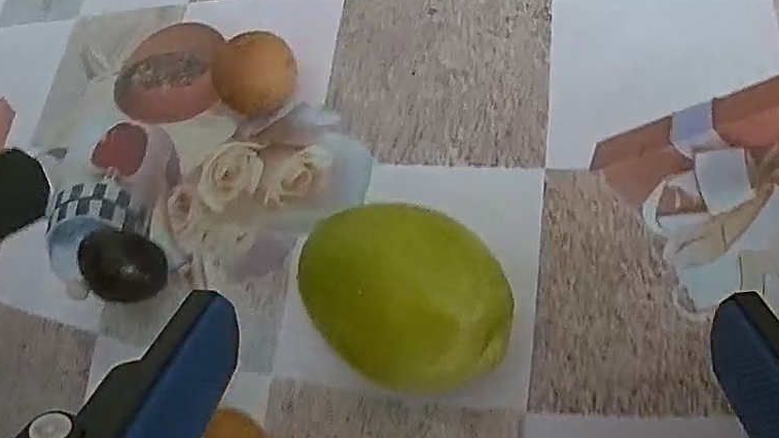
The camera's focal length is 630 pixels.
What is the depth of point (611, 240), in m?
0.150
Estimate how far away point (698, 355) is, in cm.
13.3
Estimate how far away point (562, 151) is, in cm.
16.3
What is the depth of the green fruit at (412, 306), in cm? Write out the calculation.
Real span ≈ 4.2 cm
Edge pixels: (362, 206), (453, 387)
Span in pixels = √((453 - 362)² + (387 - 206)²) = 203 px
Depth = focal length × real span / span in pixels = 630 × 4.2 / 203 = 13.0 cm
